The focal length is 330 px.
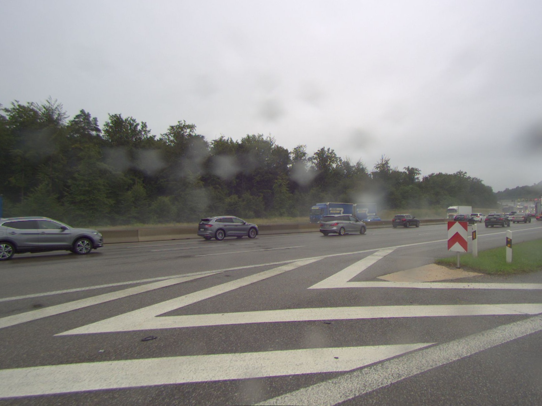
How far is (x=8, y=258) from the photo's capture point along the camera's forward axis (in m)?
12.5

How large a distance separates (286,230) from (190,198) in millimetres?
48422

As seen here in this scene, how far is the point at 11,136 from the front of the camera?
239 ft

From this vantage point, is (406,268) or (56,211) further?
(56,211)

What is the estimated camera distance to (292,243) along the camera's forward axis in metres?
15.7

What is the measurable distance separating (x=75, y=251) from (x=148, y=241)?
9.20 m

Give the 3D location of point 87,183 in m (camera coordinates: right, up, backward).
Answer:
(-34.26, 3.52, -62.46)

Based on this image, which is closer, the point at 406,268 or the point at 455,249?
the point at 406,268

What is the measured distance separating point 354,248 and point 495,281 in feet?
19.7

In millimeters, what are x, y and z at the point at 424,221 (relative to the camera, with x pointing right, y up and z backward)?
(4128, -472, -8941)

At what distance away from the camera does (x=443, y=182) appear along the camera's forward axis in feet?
28.9

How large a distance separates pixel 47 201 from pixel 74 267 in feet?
194

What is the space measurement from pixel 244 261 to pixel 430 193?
5408 millimetres

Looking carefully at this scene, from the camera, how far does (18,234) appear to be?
12.8 m

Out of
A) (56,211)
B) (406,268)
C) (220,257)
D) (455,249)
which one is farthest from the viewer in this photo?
(56,211)

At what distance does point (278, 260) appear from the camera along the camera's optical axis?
9.88 meters

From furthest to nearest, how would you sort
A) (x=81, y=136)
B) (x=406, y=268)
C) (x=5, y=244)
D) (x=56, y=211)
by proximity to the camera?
1. (x=81, y=136)
2. (x=56, y=211)
3. (x=5, y=244)
4. (x=406, y=268)

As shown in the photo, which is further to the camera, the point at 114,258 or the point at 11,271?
the point at 11,271

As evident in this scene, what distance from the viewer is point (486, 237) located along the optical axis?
821 cm

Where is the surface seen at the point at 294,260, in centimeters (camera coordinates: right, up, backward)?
(71, -161, -979)

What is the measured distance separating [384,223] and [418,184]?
35.1 m

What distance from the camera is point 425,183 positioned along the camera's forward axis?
888cm

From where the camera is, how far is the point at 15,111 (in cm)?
7206
